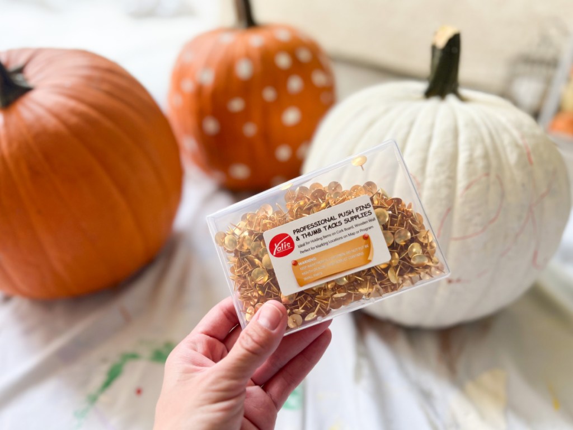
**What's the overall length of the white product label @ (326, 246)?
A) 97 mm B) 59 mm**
B

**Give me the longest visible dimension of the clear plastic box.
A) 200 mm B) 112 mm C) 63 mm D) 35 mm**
B

